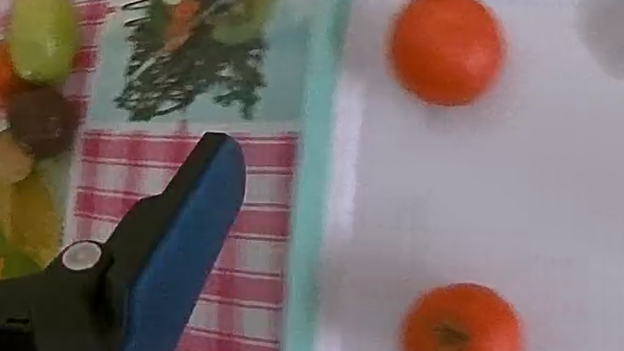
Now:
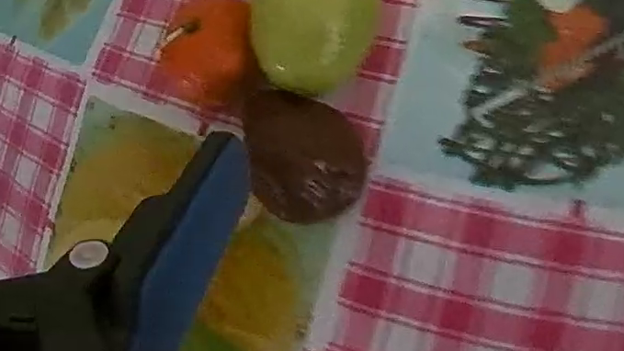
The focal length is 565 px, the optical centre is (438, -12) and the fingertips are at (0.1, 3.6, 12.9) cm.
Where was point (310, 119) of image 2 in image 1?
[35, 96]
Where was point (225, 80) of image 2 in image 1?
[4, 87]
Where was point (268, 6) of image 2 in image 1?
[12, 37]
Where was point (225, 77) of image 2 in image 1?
[4, 86]
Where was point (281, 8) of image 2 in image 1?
[16, 35]
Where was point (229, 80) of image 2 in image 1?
[5, 87]
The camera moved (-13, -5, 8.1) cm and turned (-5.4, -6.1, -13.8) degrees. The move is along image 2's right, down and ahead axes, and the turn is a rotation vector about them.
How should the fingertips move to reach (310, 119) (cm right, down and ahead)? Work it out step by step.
Same point in image 1: (35, 96)
Lens distortion: too large to triangulate
Depth ~ 14.4 cm
Right of the camera ~ -3.4 cm
Down from the camera ~ 3.5 cm
Offset = (right, down, depth) - fingertips = (-3.4, 3.5, 14.4) - (0.1, 3.6, 12.9) = (-3.5, -0.1, 1.5) cm
Would closing now pinch that exact spot? maybe
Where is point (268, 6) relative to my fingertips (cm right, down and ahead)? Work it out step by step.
Same point in image 1: (12, 37)
Lens distortion: too large to triangulate
Depth ~ 15.2 cm
Right of the camera = (x - centre x) * depth / focal length = (268 - 438) * 15.2 / 565 = -4.6 cm
Down from the camera = (y - centre y) * depth / focal length = (6 - (-12)) * 15.2 / 565 = 0.5 cm
Offset = (right, down, depth) - fingertips = (-4.6, 0.5, 15.2) - (0.1, 3.6, 12.9) = (-4.7, -3.1, 2.3) cm
Would closing now pinch that exact spot? no
